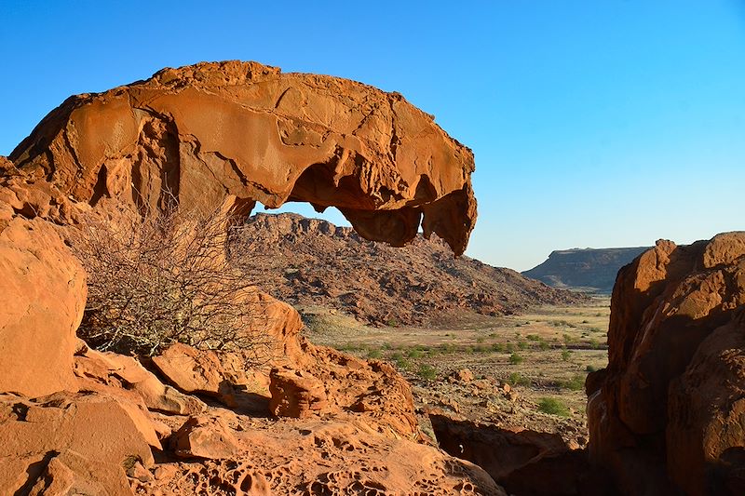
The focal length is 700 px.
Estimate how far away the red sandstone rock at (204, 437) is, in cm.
413.3
